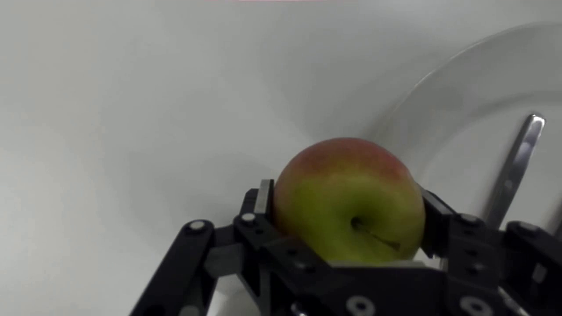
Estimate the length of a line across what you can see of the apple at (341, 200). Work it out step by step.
True span ~ 6.2 cm
Opposite edges: (274, 197), (423, 204)
Span in the image = sqrt((423 - 274)**2 + (204 - 197)**2) = 149 px
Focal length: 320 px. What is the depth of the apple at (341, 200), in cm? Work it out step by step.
Distance = focal length * true span / span in the image = 320 * 6.2 / 149 = 13.3 cm
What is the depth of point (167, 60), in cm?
22.0
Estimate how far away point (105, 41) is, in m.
0.22
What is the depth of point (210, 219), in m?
0.23
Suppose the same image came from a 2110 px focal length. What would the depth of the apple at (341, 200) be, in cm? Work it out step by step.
Distance = focal length * true span / span in the image = 2110 * 6.2 / 149 = 87.8 cm
